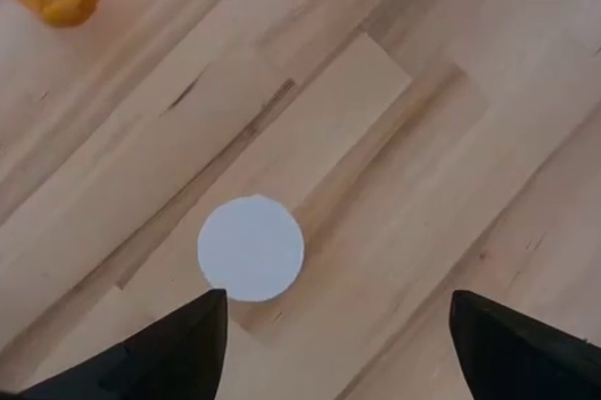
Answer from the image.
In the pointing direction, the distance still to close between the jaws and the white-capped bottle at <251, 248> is 7.5 cm.
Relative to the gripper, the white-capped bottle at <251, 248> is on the left.
